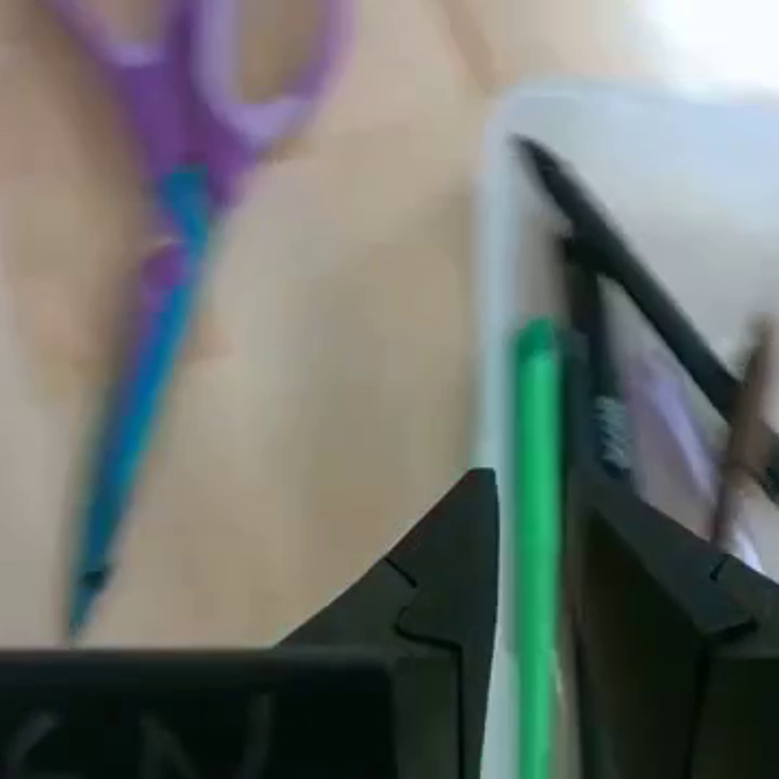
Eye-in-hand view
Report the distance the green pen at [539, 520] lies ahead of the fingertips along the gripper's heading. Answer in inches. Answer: Around 2.6 inches
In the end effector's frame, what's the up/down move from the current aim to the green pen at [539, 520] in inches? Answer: 1.7 inches down
